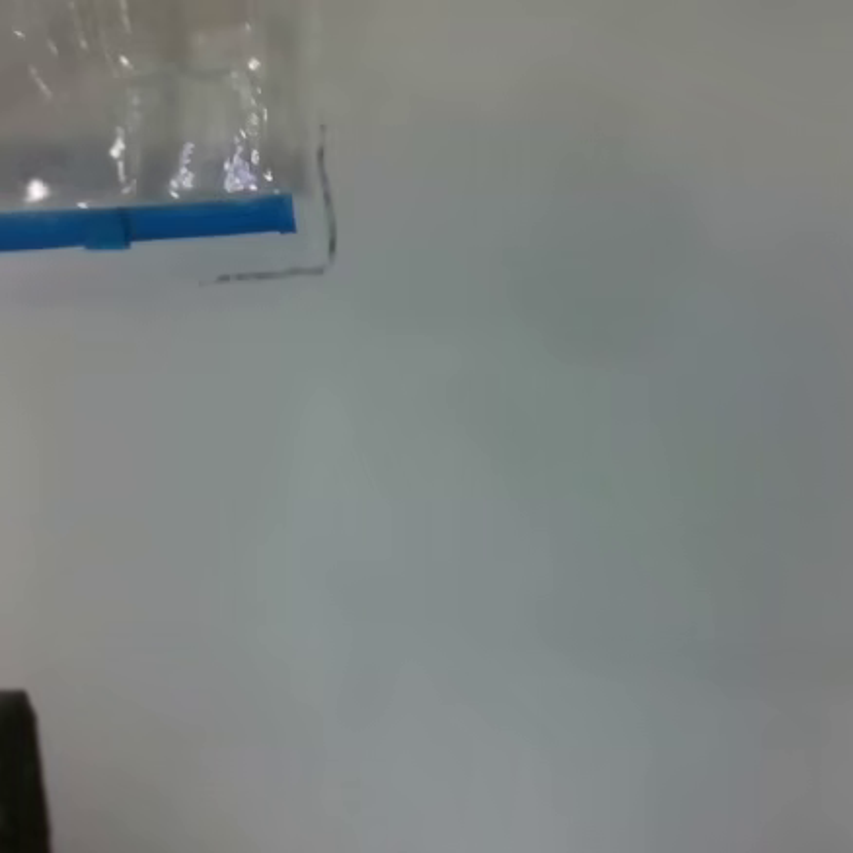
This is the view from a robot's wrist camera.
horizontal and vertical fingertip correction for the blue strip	left 9.6 cm / up 0.6 cm
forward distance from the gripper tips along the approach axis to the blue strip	24.2 cm
